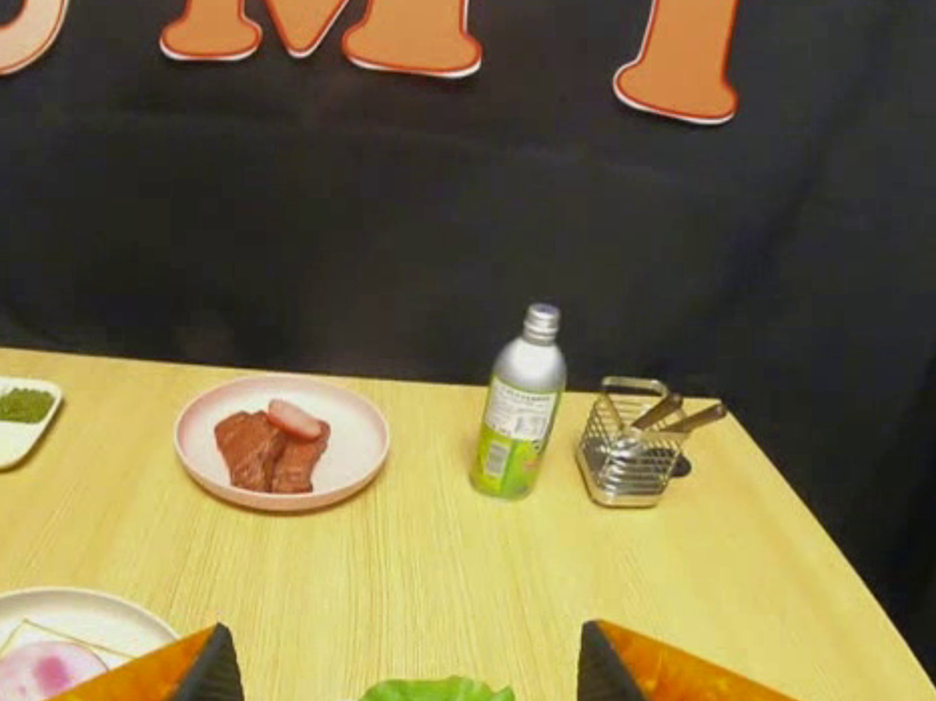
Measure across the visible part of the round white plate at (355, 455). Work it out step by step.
True size ~ 21.4 cm
Edge pixels: (175, 443), (389, 443)
Size in the image = 389 - 175 = 214 px
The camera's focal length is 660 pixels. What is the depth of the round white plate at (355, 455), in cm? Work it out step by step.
Depth = focal length * true size / size in the image = 660 * 21.4 / 214 = 66.0 cm
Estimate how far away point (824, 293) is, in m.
0.778
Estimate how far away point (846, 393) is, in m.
0.842
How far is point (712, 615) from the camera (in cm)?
46.9
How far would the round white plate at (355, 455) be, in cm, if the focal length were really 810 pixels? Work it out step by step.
Depth = focal length * true size / size in the image = 810 * 21.4 / 214 = 81.0 cm
